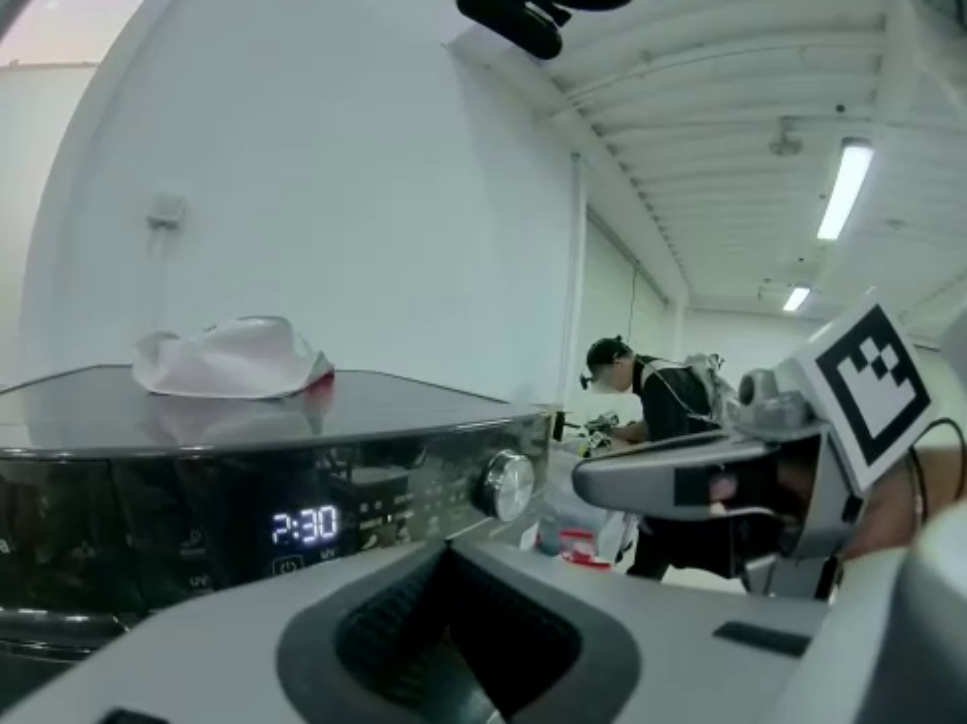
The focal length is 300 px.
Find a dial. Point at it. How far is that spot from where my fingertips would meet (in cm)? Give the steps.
Where the fingertips would meet: at (462, 527), depth ~ 11.0 cm
Dial: at (506, 482), depth ~ 24.9 cm
Ahead = object depth - fingertip depth = 24.9 - 11.0 = 13.9 cm
Right of the fingertips ~ 4.7 cm
Down from the fingertips ~ 2.6 cm
Straight-line distance = sqrt(ahead**2 + right**2 + down**2) = sqrt(13.9**2 + 4.7**2 + 2.6**2) = 14.9 cm
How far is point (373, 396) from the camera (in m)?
0.334
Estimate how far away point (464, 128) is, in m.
1.055
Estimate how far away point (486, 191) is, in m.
1.186
